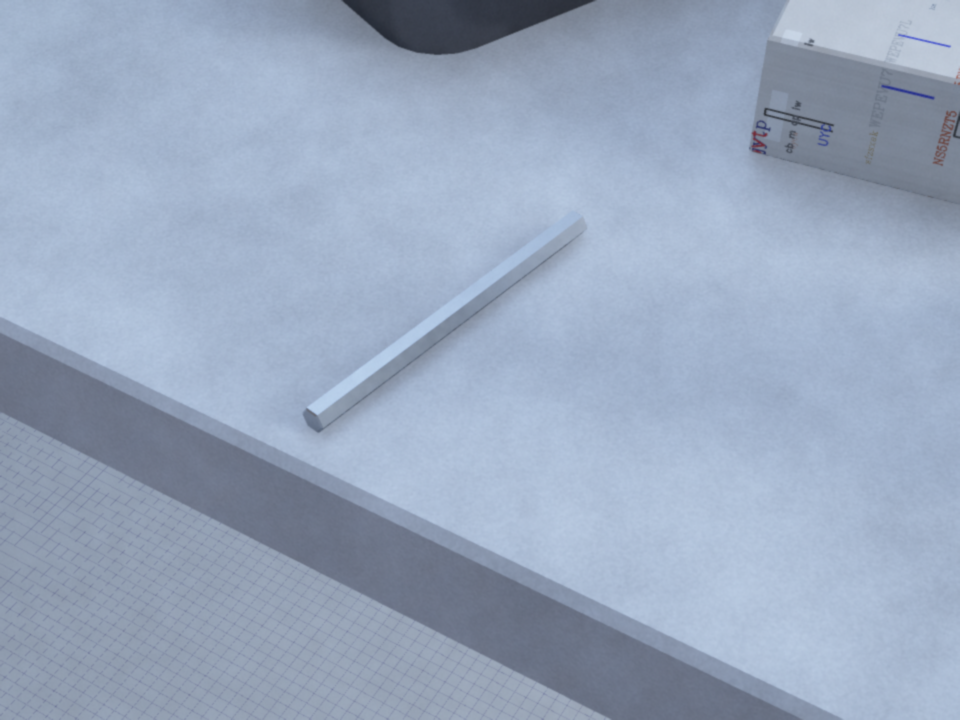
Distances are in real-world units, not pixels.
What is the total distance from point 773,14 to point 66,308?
181 mm

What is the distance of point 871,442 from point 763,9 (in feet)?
0.451

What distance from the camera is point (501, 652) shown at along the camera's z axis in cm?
28.9

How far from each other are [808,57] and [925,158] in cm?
3.2

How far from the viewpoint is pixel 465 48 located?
0.374m

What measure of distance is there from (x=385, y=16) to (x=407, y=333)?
0.334 ft

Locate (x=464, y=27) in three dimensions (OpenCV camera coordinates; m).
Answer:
(-0.004, -0.075, 0.370)

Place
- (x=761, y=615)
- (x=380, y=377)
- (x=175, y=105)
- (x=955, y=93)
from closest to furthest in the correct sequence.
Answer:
1. (x=761, y=615)
2. (x=380, y=377)
3. (x=955, y=93)
4. (x=175, y=105)

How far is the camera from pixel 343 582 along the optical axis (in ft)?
0.993

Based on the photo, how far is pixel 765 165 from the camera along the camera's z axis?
0.347m

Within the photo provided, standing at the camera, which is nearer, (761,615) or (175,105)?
(761,615)

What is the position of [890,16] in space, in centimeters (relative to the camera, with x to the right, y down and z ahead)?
(8.4, -7.0, 33.4)

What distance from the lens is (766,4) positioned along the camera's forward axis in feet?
1.279

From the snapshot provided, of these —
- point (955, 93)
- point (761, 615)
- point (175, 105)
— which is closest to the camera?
point (761, 615)

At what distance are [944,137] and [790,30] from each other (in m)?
0.038

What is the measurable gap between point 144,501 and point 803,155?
111.6 cm

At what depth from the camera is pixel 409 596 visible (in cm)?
29.3

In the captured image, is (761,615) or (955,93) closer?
(761,615)

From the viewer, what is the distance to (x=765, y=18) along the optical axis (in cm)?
38.6

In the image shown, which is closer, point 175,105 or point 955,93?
point 955,93

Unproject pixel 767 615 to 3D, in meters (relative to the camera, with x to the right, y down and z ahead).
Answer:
(0.047, 0.042, 0.266)

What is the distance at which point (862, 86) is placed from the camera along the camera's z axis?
0.328 meters

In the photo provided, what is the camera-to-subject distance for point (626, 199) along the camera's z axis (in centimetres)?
33.9
